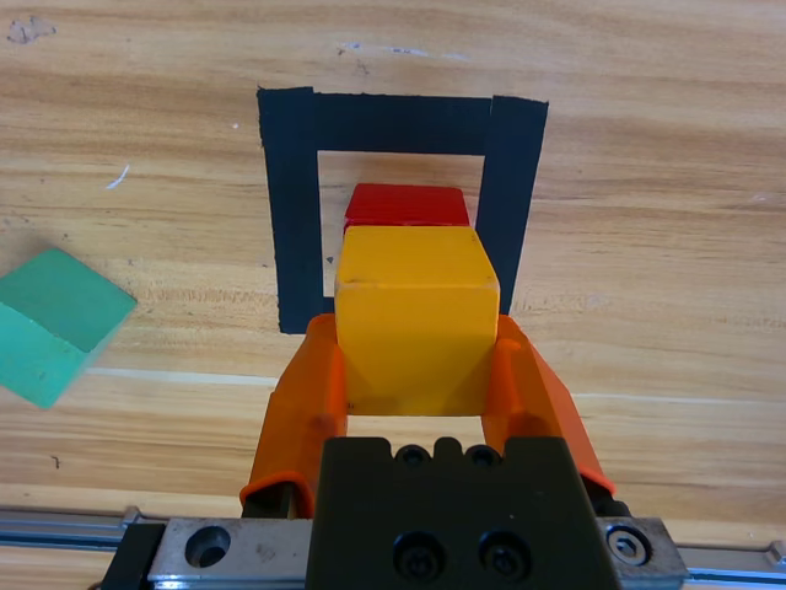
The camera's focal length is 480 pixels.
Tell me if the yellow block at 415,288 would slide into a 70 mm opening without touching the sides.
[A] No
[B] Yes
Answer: B
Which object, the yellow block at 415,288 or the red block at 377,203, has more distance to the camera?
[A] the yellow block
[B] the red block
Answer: B
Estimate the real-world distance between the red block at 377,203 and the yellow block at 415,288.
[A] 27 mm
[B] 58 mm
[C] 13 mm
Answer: B
